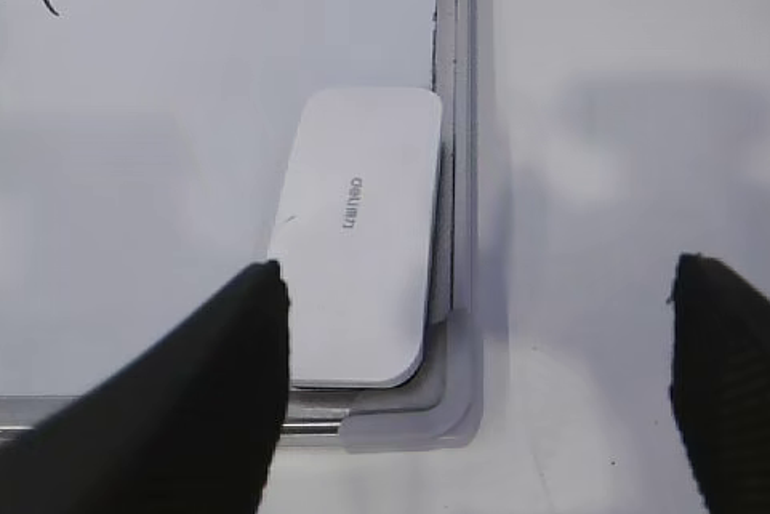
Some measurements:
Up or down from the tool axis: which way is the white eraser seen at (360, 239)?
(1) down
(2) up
1
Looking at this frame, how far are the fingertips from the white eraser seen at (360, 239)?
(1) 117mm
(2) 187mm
2
